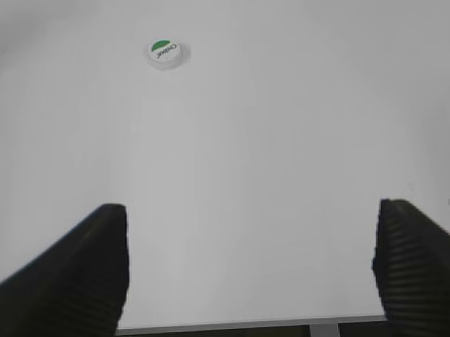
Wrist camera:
> how far is the cap at (166, 52) in front of gripper along the direction its pointing
Tell me briefly.
34.7 centimeters or so.
> Lateral offset direction of the cap at (166, 52) relative to the TCP: left or right? Tell me briefly.
Looks like left.
